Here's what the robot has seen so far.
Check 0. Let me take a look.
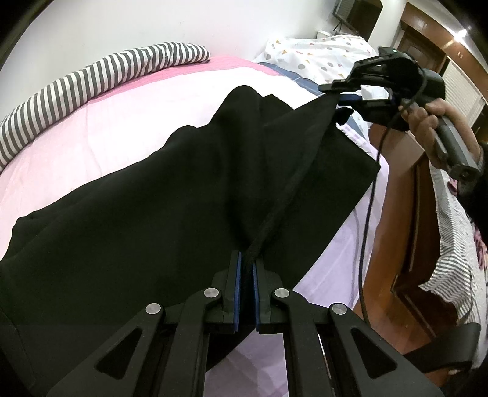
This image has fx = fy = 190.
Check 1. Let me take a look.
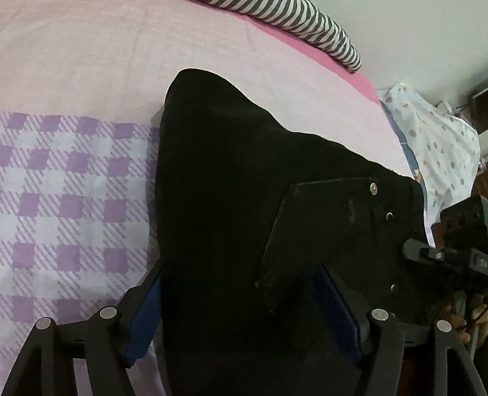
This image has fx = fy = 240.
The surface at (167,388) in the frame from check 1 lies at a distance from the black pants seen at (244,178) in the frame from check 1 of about 12.0 cm.
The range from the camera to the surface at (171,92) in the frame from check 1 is 14.1 cm.
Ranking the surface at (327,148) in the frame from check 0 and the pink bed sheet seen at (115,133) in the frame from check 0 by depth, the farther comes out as the surface at (327,148) in the frame from check 0.
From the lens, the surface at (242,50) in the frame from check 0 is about 57.2 cm away.
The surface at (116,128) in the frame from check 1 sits 13.2 cm from the camera.
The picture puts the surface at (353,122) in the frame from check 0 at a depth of 50.9 cm.
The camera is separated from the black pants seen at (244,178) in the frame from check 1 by 12.6 cm.
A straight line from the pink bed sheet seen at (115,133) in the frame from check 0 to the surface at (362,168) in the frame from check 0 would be 37.4 cm long.
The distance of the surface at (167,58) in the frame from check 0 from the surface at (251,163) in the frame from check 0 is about 40.8 cm.
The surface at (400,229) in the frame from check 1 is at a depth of 18.0 cm.
